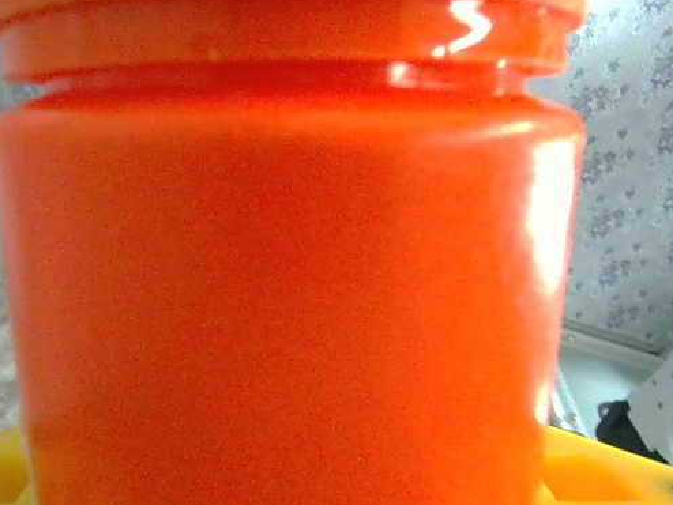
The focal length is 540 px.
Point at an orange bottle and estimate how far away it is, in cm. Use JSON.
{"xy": [288, 183], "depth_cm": 4.3}
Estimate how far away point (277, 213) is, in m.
0.044
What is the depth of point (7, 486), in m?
0.069
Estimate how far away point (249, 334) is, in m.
0.046
